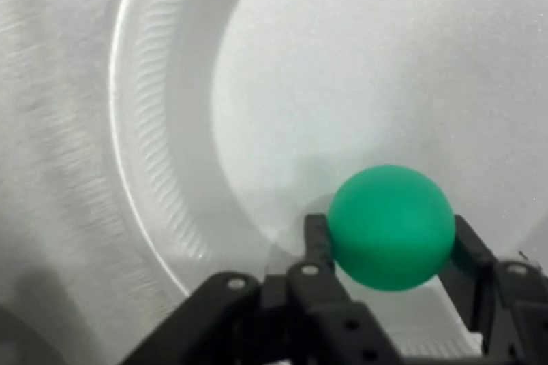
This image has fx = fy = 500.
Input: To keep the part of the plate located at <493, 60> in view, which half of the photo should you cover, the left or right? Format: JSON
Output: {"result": "left"}
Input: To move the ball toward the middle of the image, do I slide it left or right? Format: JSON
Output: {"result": "left"}
